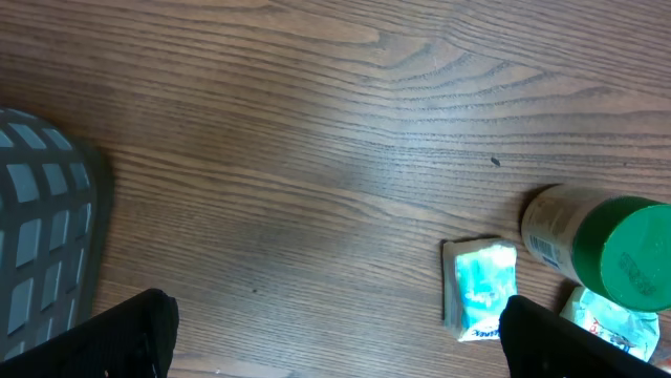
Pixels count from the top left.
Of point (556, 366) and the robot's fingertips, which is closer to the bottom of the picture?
point (556, 366)

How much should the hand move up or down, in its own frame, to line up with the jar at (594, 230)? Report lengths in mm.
38 down

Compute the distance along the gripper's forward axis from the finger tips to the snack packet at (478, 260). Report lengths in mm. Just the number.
131

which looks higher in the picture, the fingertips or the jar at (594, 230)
the jar at (594, 230)

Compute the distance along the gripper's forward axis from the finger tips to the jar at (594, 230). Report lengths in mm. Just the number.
100

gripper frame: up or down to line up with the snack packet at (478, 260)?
down

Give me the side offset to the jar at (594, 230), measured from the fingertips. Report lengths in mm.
155 right

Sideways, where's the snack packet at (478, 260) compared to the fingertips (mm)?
105 right

